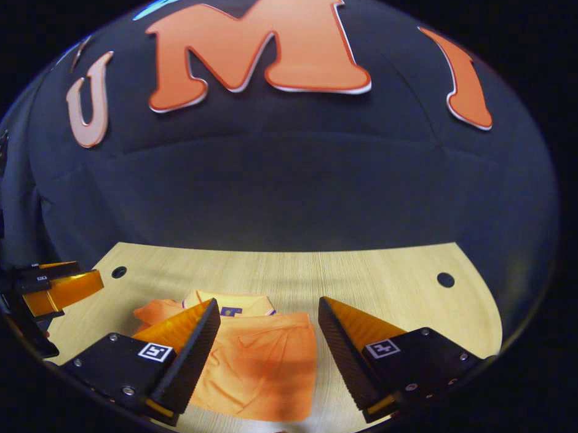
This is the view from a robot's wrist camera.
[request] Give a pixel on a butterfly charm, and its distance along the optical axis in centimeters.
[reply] No butterfly charm in this image.
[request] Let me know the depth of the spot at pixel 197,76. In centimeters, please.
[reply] ~21.2 cm.
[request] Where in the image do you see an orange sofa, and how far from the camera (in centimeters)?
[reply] Orange sofa not visible.
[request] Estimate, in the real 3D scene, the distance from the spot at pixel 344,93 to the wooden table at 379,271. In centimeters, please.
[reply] ~37.5 cm.
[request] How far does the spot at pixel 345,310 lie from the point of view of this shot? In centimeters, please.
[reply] ~11.5 cm.
